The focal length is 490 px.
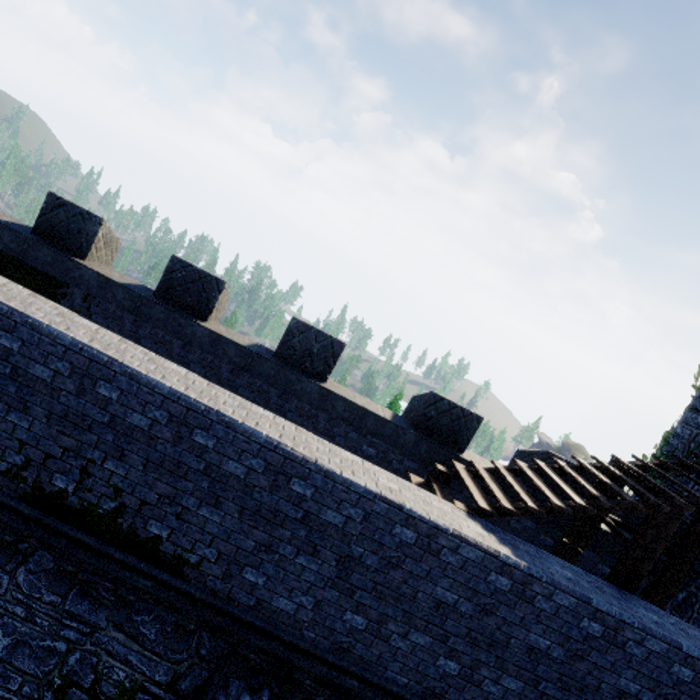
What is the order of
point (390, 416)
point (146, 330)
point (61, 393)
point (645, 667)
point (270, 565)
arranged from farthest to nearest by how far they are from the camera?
point (390, 416)
point (146, 330)
point (645, 667)
point (270, 565)
point (61, 393)

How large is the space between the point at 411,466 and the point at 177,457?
233 inches

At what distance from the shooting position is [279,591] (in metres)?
7.17

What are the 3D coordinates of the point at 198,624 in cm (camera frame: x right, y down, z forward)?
(-227, 407, 739)

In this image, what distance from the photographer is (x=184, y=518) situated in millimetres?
6930

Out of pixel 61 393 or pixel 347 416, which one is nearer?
pixel 61 393

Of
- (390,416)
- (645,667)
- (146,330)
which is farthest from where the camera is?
(390,416)

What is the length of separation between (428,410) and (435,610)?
463 centimetres

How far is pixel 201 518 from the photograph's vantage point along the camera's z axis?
273 inches

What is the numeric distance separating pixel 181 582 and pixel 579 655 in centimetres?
583

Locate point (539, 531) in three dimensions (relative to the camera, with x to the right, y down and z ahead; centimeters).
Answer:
(425, 409, 1158)

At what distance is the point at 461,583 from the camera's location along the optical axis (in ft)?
23.8

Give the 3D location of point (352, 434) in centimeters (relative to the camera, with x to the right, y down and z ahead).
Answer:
(2, 186, 1100)

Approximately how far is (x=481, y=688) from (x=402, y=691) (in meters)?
1.16

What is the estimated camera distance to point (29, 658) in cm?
779

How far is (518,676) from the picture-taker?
24.8 feet

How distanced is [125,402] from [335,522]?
11.0 ft

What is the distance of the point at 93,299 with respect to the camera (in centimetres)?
1023

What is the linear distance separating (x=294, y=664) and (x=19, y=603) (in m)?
4.41

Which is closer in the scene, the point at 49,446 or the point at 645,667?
the point at 49,446

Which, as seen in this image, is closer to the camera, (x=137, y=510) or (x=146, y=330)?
(x=137, y=510)

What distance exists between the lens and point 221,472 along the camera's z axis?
683 centimetres

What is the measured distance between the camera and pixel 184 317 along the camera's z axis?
10.4 meters
